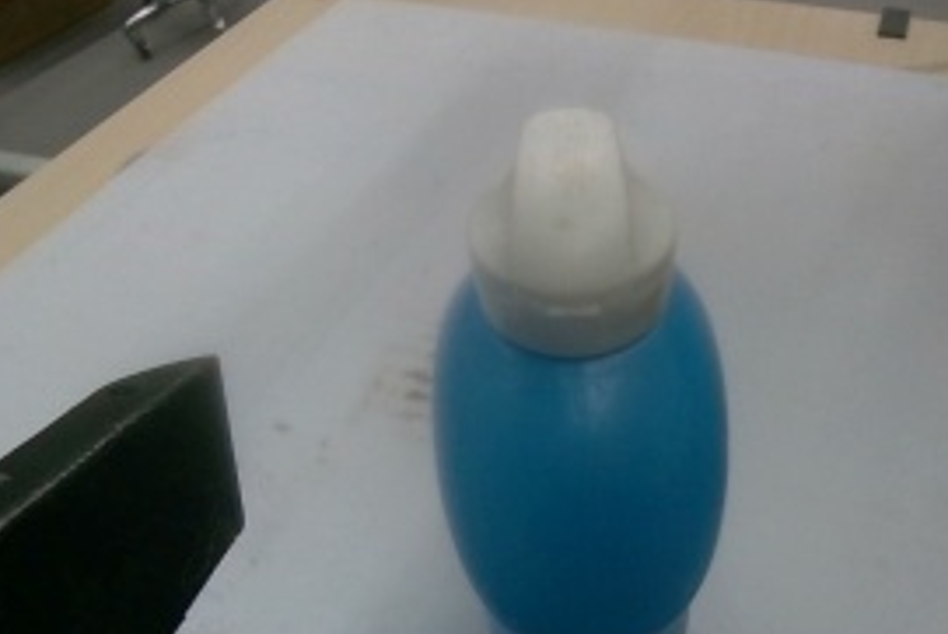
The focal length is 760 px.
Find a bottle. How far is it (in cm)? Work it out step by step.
Pixel: (578, 411)
Edges: (435, 443), (725, 443)
Size in pixels = 725 - 435 = 290 px
Physical size: about 4.9 cm
Distance = focal length * physical size / size in pixels = 760 * 4.9 / 290 = 12.8 cm
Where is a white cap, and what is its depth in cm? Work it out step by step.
Pixel: (575, 225)
Edges: (571, 110), (571, 355)
Size in pixels = 355 - 110 = 245 px
Physical size: about 3.8 cm
Distance = focal length * physical size / size in pixels = 760 * 3.8 / 245 = 11.8 cm
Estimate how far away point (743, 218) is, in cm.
41.0
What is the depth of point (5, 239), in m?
0.46
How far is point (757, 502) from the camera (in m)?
0.30
